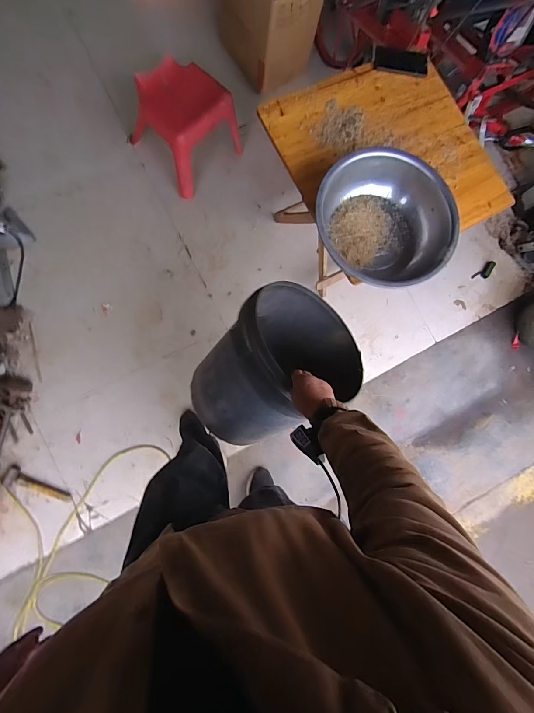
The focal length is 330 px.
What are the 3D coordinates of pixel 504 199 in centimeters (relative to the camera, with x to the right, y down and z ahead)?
(66.5, -43.9, 93.7)

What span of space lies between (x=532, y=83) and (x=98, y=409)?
90.67 inches

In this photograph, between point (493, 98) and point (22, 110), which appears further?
point (493, 98)

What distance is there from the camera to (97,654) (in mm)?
222

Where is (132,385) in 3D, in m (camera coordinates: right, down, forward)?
(-0.505, 0.109, 1.256)

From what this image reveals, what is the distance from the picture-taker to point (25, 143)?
4.304 feet

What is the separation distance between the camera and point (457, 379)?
1.399m

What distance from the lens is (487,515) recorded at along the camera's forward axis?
131.2cm

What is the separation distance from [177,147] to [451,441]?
1.517m

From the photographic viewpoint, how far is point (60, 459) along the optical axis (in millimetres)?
1172

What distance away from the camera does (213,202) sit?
1369 mm

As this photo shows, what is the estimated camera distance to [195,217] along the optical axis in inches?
53.18

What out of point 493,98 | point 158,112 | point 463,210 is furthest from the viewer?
point 493,98

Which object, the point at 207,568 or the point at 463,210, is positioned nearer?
the point at 207,568

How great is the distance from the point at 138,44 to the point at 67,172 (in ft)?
2.111

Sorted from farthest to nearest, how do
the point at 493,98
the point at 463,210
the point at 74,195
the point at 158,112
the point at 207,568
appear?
the point at 493,98
the point at 74,195
the point at 158,112
the point at 463,210
the point at 207,568

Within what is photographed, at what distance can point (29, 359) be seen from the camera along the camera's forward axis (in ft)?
3.946

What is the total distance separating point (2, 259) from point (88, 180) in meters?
0.447

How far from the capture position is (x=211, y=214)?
1.361m

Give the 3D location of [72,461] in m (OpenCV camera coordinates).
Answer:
(-0.687, 0.369, 1.180)

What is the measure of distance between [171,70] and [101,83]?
503 millimetres

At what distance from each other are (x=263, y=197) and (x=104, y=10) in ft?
3.432
